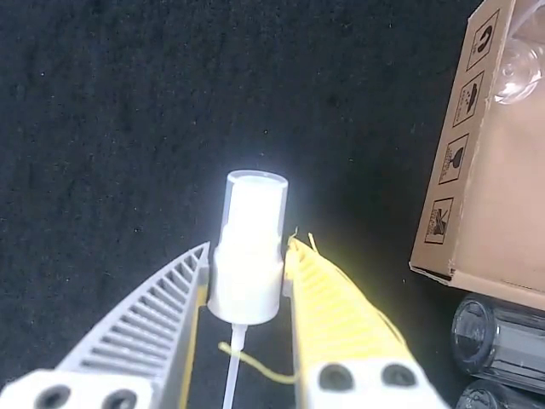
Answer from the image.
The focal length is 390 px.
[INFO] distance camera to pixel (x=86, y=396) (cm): 6.8
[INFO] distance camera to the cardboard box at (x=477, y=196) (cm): 21.3
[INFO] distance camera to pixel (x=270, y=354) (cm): 21.2
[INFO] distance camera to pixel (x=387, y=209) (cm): 21.6
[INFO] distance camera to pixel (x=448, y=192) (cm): 18.6
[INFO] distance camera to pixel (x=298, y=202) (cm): 21.7
